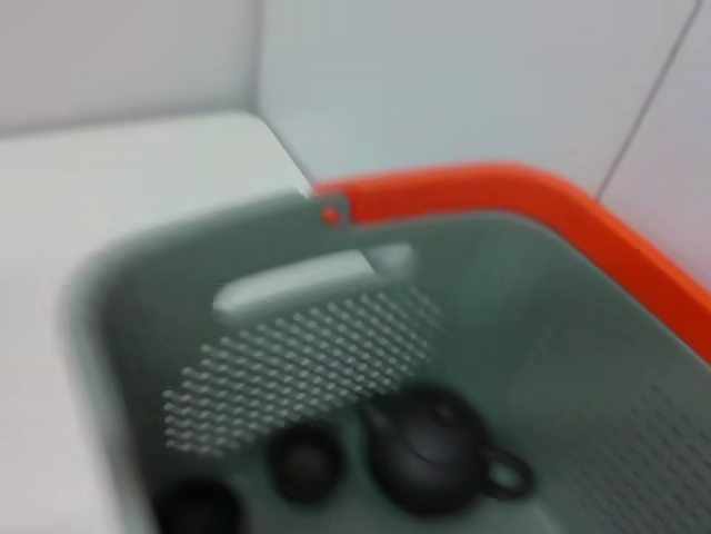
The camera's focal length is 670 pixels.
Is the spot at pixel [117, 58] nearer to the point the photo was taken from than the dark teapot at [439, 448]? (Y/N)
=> N.
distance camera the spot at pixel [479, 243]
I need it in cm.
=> Roughly 38.3 cm from the viewpoint.
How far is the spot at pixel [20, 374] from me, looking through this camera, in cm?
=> That's 42.2 cm.
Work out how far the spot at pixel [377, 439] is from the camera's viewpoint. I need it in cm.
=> Somewhere near 39.1 cm.
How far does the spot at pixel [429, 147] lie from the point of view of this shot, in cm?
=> 48.0 cm, roughly.
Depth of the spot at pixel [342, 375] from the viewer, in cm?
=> It's roughly 41.4 cm from the lens.
